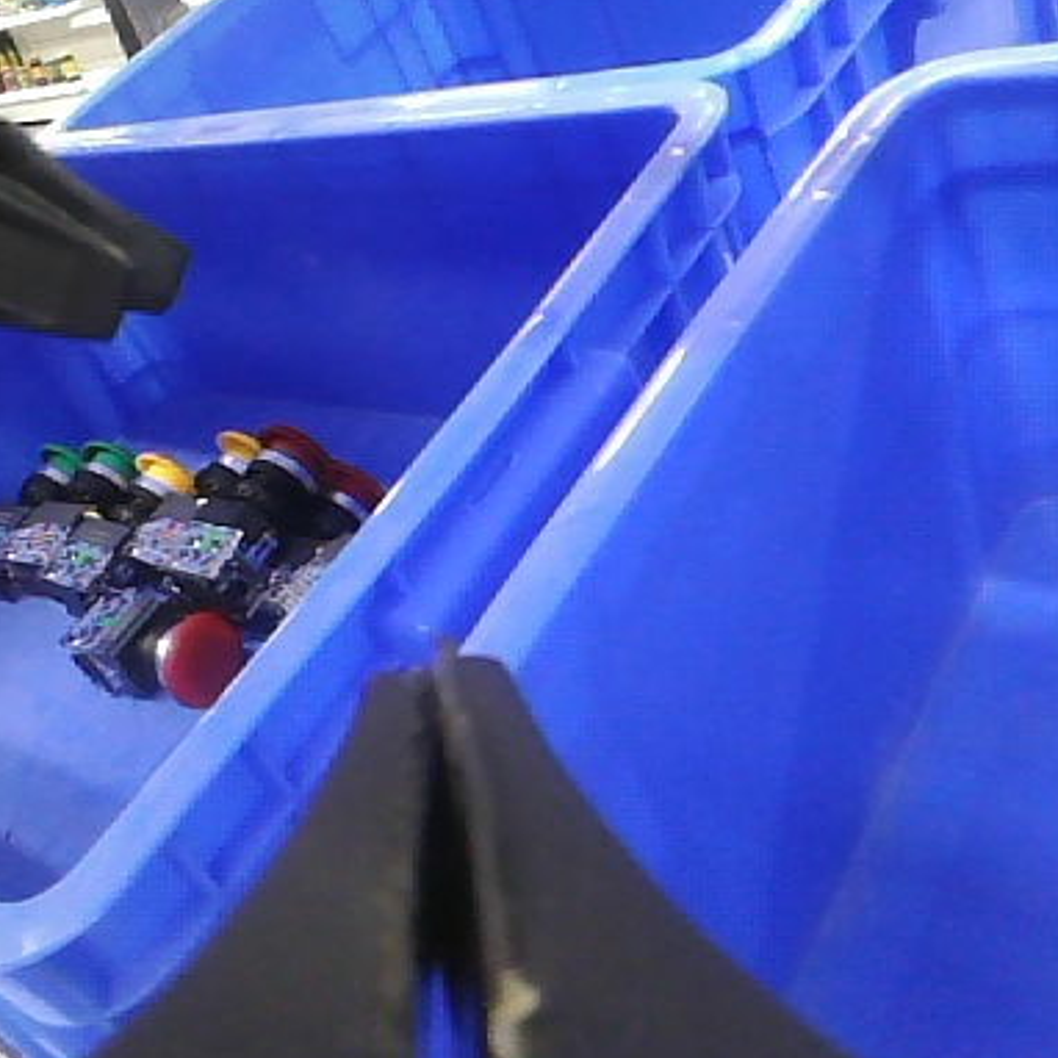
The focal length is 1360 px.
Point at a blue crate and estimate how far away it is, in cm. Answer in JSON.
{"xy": [904, 627], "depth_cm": 40.2}
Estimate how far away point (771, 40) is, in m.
0.446
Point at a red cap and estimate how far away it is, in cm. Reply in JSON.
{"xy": [203, 655], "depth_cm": 54.9}
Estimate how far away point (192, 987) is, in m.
0.071
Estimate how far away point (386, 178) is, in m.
0.538
